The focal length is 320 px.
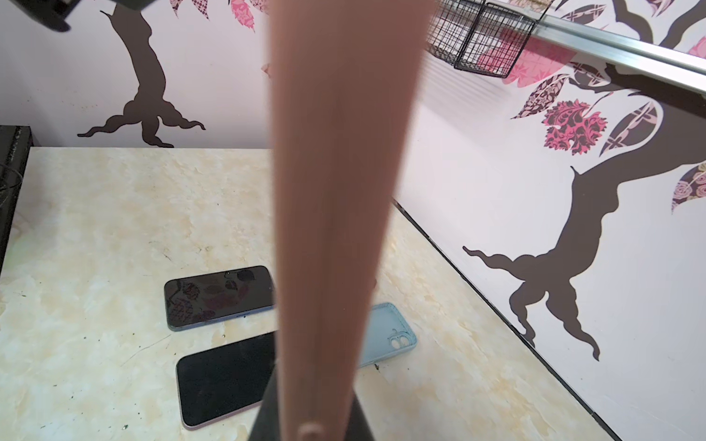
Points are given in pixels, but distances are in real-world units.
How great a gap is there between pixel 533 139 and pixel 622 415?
417 mm

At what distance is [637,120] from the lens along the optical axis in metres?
0.503

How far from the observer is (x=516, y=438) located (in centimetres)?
46.1

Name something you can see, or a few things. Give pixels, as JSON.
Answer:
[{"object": "pink phone case", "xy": [335, 122]}]

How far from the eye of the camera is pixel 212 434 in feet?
1.036

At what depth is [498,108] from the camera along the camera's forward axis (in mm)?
638

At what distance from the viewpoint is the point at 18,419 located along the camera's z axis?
25.7 centimetres

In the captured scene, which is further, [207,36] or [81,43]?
[207,36]

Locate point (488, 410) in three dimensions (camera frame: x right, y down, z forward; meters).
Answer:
(0.176, 0.236, 0.475)

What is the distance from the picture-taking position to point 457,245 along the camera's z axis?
73.2 centimetres

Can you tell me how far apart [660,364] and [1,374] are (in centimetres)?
80.6

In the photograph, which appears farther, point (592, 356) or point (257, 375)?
point (592, 356)

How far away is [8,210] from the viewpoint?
381 mm

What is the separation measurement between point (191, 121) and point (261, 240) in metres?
0.366

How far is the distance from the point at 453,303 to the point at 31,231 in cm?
66.5

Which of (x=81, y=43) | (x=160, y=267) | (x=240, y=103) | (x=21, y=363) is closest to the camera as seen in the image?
(x=21, y=363)

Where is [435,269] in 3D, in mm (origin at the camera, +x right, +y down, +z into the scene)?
(155, 87, 662)

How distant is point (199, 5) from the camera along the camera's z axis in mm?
555
